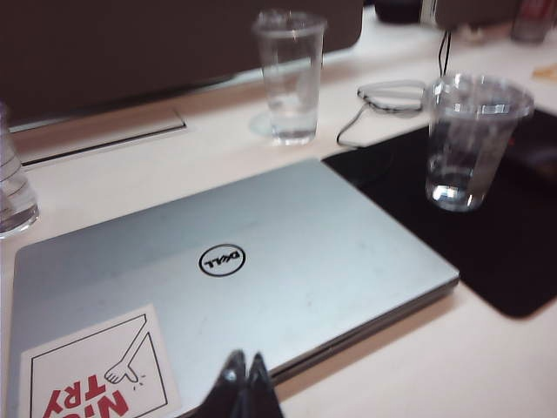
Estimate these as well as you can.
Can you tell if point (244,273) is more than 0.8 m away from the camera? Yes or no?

no

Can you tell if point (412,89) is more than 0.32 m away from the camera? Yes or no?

yes

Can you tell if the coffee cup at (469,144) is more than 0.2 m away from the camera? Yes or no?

yes

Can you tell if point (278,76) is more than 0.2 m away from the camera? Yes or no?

yes

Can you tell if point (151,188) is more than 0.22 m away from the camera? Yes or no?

yes

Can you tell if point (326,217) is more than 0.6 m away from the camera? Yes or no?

no

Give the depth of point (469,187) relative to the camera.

0.393 m

